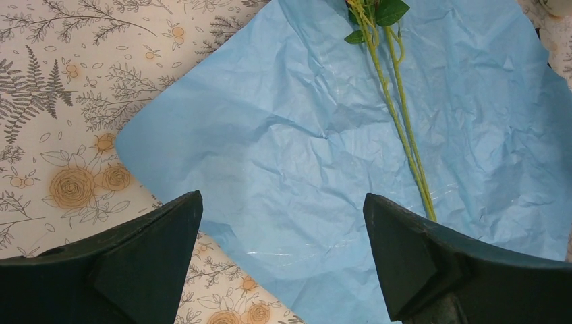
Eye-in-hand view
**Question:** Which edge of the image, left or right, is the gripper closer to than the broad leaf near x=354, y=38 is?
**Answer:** left

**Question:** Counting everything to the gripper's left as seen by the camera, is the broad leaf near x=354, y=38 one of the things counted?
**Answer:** no

